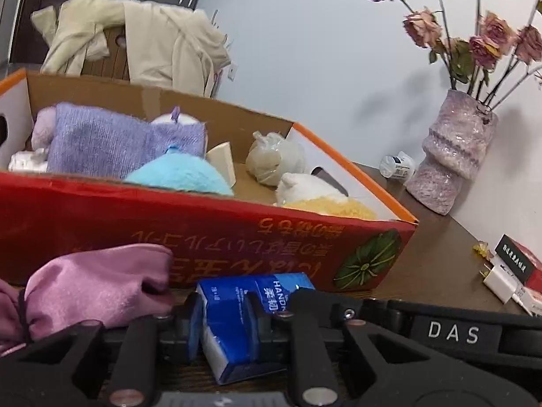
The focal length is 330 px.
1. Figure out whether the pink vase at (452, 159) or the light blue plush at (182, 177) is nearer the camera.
the light blue plush
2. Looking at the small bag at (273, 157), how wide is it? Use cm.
6.7 centimetres
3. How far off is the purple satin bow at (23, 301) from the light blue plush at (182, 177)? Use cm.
13.0 centimetres
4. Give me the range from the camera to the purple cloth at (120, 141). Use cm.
24.3 centimetres
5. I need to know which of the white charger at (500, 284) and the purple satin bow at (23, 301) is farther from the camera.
the white charger
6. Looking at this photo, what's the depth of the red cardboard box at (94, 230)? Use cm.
14.7 centimetres
